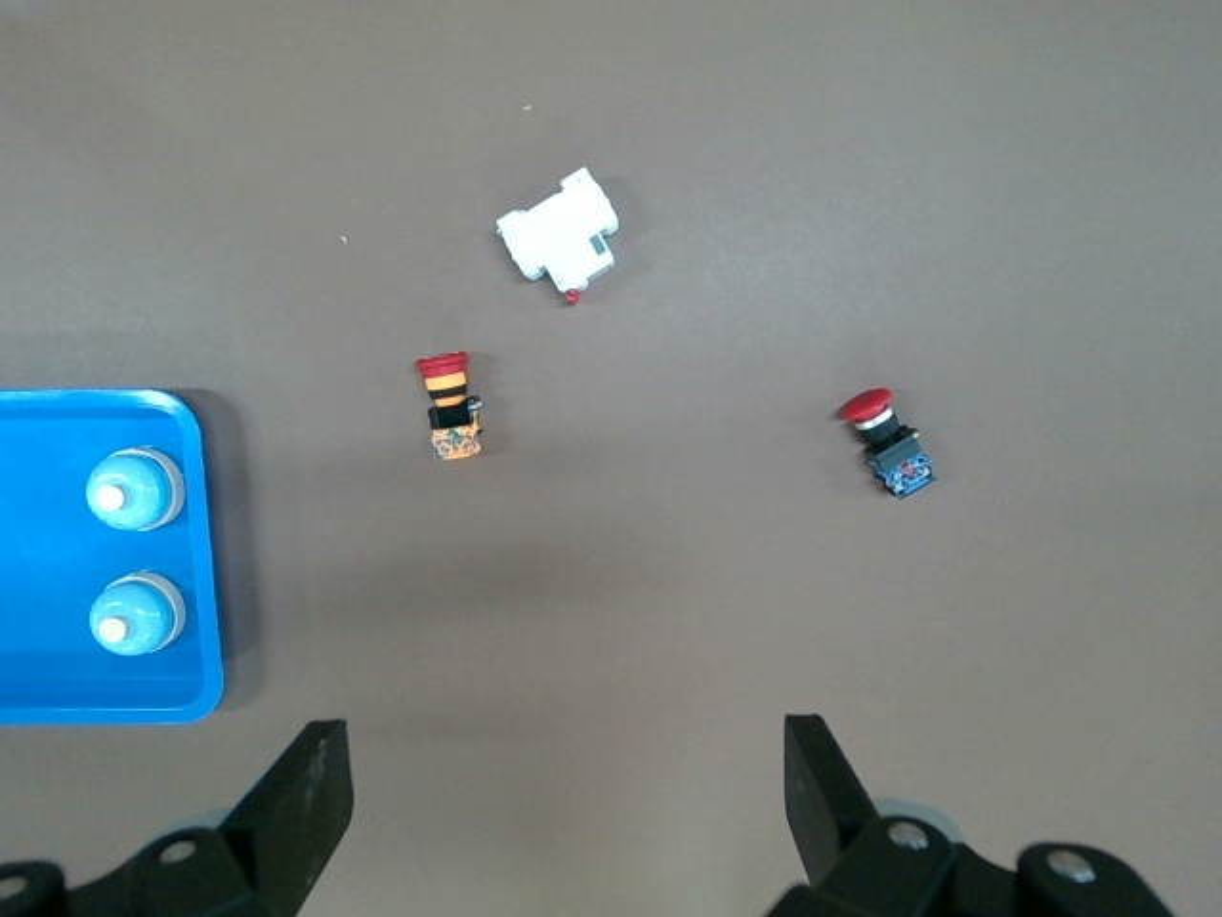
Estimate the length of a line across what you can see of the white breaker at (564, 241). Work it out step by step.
True size: about 7.9 cm
Opposite edges: (520, 269), (616, 210)
Apparent size = sqrt((616 - 520)^2 + (269 - 210)^2) = 113 px
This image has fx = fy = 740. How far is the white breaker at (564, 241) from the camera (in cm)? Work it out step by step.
Distance = focal length * true size / apparent size = 740 * 7.9 / 113 = 51.7 cm
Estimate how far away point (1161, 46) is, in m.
0.52
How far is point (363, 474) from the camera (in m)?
0.58
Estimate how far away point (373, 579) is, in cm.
59.0
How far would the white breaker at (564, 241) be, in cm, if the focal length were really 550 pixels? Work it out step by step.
Distance = focal length * true size / apparent size = 550 * 7.9 / 113 = 38.5 cm
